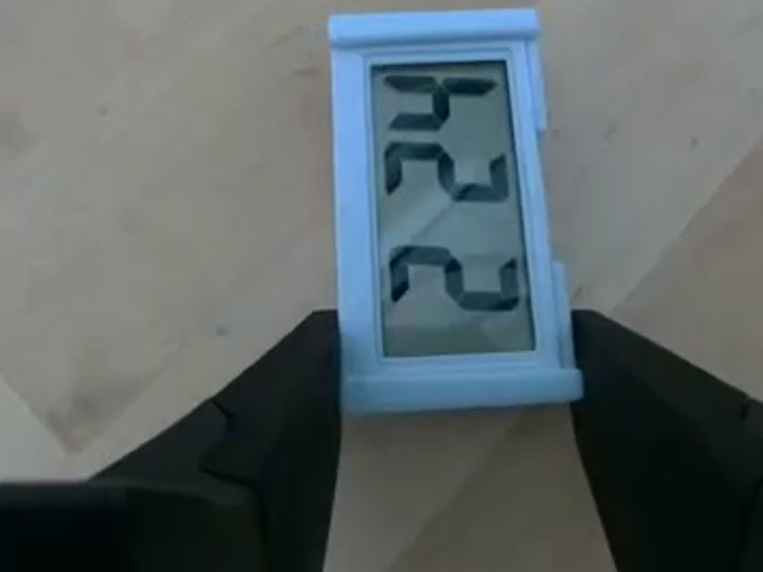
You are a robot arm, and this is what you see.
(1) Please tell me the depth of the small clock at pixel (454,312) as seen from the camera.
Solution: Close to 10.1 centimetres.
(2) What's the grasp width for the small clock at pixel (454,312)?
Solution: About 3.1 centimetres across.
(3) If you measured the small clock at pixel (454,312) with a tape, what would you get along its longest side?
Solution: Roughly 5.9 centimetres at its longest.
